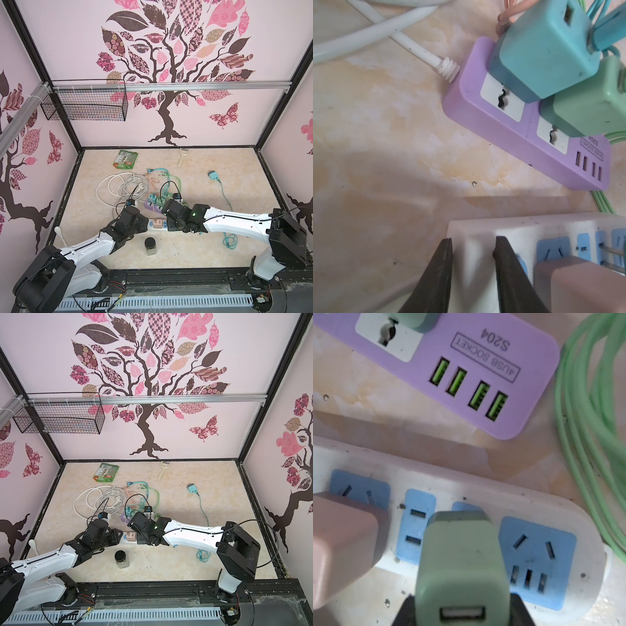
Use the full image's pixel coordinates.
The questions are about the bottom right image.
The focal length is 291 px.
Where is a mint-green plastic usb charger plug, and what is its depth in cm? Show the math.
Location: (461, 558)
Edge pixels: (415, 613), (510, 613)
Size in pixels = 510 - 415 = 95 px
Real size ≈ 2.6 cm
Distance from the camera = focal length × real size / size in pixels = 291 × 2.6 / 95 = 8.0 cm
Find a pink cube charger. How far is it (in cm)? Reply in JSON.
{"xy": [316, 544], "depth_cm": 10.2}
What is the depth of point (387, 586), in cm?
17.8
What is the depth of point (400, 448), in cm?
17.4
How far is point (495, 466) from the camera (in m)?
0.16
